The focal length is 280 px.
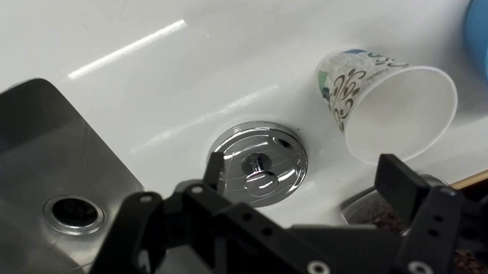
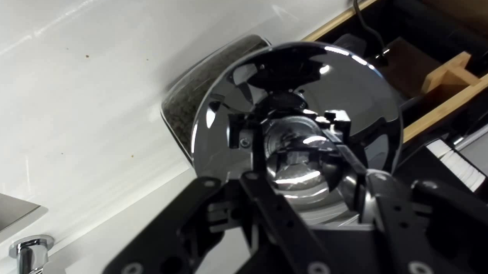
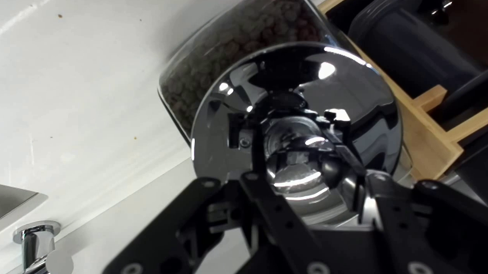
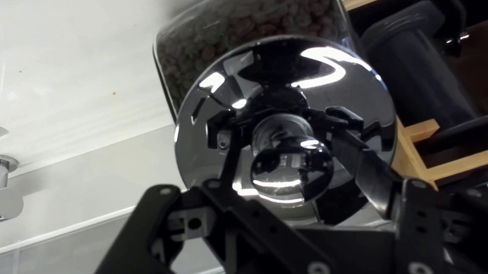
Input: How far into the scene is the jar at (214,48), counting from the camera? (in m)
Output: 0.193 m
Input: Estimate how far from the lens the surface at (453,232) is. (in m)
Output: 0.113 m
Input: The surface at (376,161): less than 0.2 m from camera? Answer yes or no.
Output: yes
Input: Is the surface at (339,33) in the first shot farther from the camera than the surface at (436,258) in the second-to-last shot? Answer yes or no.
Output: yes
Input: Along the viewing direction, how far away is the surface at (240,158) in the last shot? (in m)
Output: 0.161 m
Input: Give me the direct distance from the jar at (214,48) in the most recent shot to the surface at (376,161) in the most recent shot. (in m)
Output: 0.124 m
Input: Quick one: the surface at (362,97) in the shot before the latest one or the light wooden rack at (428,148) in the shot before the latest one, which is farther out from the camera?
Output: the light wooden rack at (428,148) in the shot before the latest one
